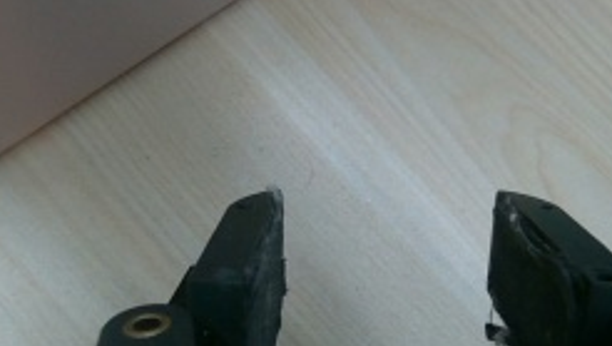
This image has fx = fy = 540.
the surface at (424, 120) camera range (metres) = 0.18
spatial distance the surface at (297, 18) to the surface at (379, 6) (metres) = 0.03
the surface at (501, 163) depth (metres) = 0.18
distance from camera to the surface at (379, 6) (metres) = 0.19
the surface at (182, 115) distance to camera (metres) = 0.16
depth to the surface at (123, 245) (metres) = 0.14
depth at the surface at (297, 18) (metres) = 0.18
